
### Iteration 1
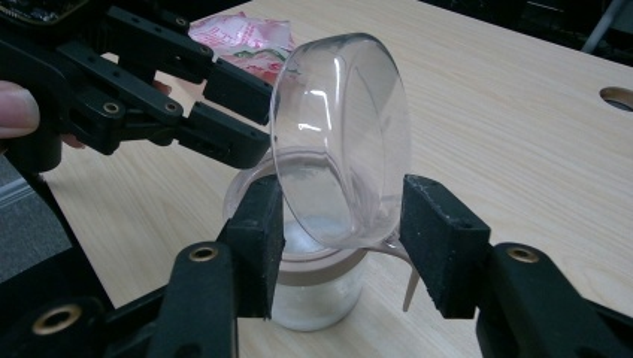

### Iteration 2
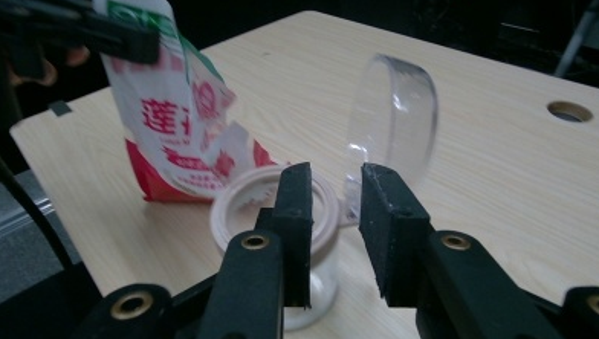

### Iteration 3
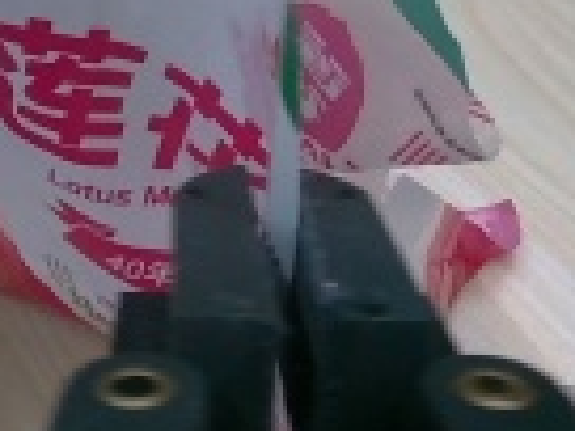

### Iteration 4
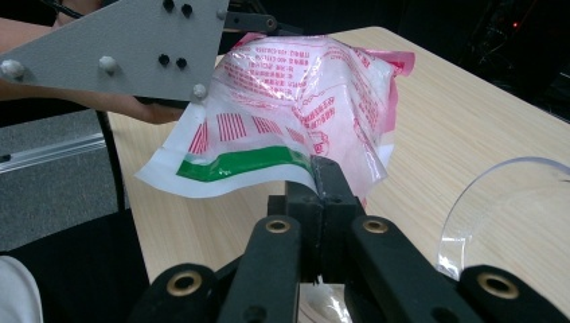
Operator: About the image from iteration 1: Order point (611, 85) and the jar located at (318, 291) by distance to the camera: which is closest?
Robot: Between point (611, 85) and the jar located at (318, 291), the lens is nearest to the jar located at (318, 291).
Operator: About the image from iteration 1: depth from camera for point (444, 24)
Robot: The camera sees point (444, 24) at a depth of 50.1 centimetres.

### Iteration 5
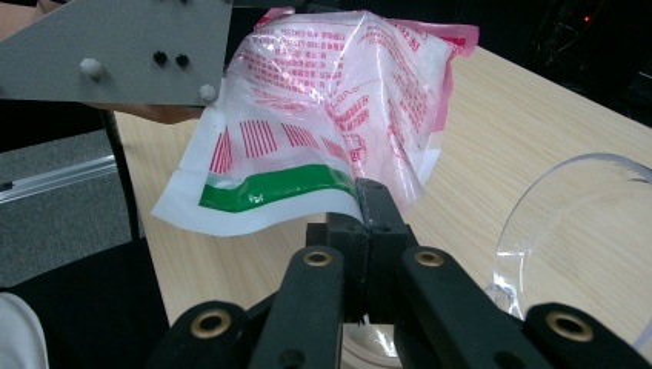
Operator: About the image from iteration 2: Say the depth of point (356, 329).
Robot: In camera coordinates, point (356, 329) has a depth of 23.7 centimetres.
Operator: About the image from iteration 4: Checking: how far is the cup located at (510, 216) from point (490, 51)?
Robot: The distance of the cup located at (510, 216) from point (490, 51) is about 178.9 centimetres.
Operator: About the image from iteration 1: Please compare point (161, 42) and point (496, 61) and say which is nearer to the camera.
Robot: For point (161, 42) versus point (496, 61), closer to the camera is point (161, 42).
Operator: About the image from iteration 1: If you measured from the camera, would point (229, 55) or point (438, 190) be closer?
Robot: Checking point (229, 55) against point (438, 190), the one with less depth is point (438, 190).
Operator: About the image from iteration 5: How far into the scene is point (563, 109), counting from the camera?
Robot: The distance from the camera to point (563, 109) comes out to 45.9 centimetres.
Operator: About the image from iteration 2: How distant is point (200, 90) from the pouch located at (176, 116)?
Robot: As the crow flies, the pouch located at (176, 116) to point (200, 90) is 2.6 centimetres.
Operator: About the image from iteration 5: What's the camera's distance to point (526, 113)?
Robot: Point (526, 113) appears at a camera distance of 45.2 centimetres.
